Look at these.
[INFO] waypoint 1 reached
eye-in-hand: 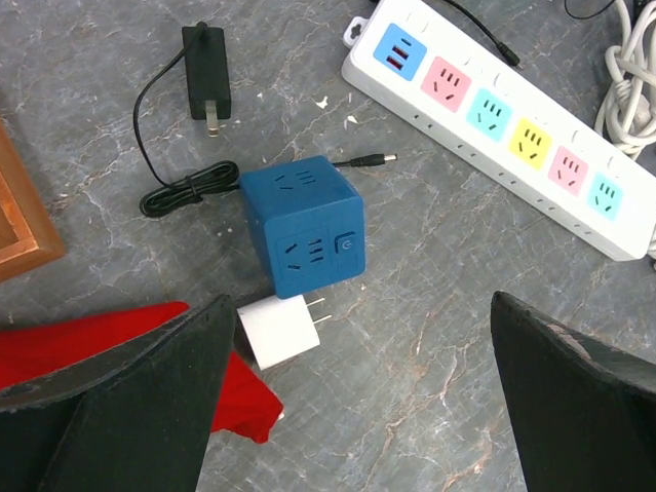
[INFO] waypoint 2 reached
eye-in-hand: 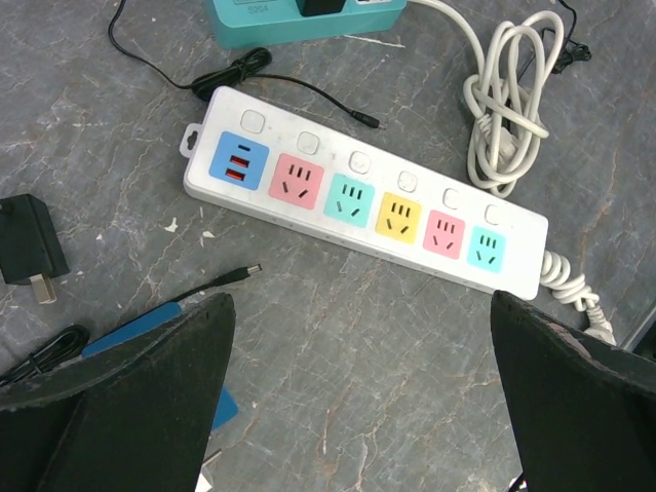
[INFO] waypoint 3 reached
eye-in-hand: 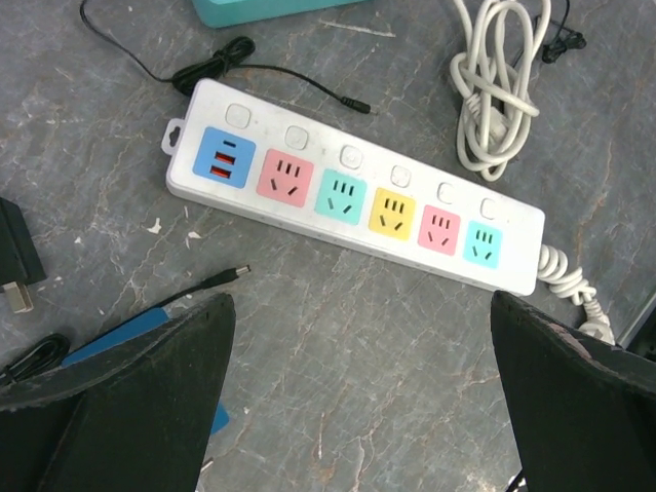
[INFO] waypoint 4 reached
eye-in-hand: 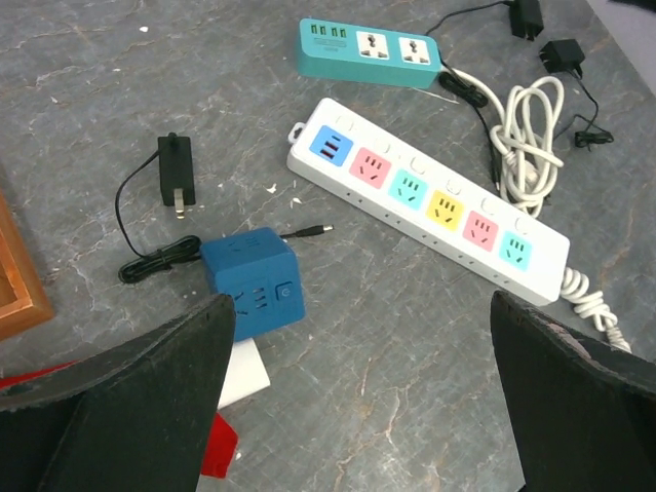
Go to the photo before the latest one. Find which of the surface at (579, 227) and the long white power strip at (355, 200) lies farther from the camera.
surface at (579, 227)
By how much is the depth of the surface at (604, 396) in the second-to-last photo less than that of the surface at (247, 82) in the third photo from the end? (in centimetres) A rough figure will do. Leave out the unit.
28
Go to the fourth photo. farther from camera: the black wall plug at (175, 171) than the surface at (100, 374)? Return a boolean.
true
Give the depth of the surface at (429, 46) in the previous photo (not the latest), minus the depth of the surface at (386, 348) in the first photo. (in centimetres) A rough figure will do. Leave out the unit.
6
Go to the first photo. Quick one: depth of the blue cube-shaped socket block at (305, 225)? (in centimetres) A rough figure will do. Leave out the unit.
25
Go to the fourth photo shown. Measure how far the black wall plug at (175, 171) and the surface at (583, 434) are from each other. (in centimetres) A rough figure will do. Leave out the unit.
35
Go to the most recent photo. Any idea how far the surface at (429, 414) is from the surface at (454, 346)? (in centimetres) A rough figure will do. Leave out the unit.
7
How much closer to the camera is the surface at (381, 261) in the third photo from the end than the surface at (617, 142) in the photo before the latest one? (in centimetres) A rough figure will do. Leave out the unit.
9
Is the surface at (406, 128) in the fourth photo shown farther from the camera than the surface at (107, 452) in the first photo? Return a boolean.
true
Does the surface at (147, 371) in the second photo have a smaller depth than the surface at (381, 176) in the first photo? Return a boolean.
true
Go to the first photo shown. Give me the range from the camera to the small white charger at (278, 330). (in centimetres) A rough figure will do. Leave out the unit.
29
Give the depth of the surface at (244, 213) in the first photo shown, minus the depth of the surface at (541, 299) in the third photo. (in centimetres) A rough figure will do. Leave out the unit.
-9
